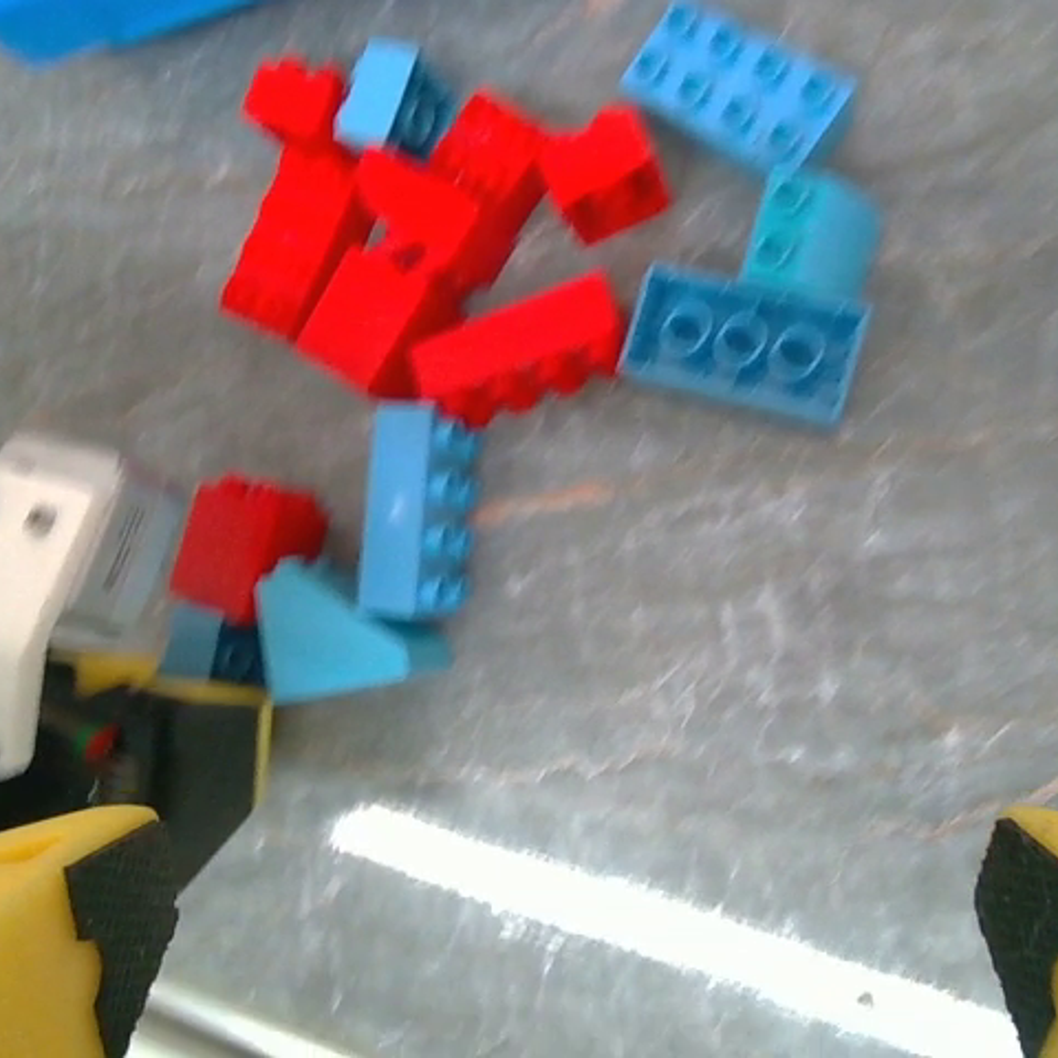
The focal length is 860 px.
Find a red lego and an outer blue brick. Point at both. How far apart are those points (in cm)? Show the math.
Red lego: at (541, 347), depth ≈ 25.1 cm
Outer blue brick: at (765, 104), depth ≈ 25.0 cm
Offset across the image ≈ 9.7 cm
Depth offset = 25.1 - 25.0 = 0.1 cm
Straight-line distance = √(offset across the image² + depth offset²) = √(9.7² + 0.1²) = 9.7 cm
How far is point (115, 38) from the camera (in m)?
0.317
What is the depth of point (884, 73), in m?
0.259
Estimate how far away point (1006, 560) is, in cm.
23.9
